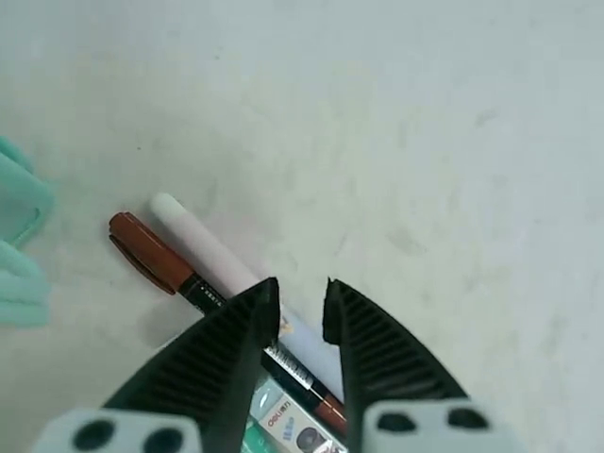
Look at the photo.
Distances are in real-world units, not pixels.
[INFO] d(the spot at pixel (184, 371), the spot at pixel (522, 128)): 19.7 cm.
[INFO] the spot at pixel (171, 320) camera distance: 18.8 cm.
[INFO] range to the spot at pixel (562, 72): 21.8 cm.
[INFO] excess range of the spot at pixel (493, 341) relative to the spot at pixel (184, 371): 11.1 cm.
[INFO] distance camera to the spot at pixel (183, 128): 19.6 cm.
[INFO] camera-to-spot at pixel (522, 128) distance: 21.3 cm.
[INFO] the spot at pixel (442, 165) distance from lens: 20.7 cm.
